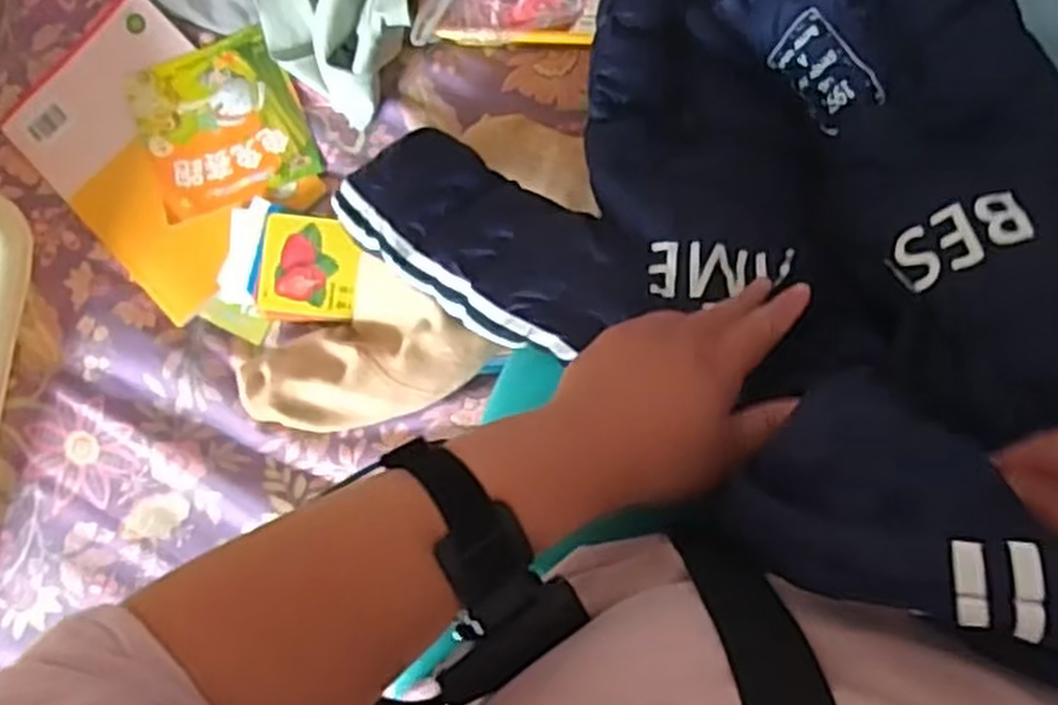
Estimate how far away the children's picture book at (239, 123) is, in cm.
74.7
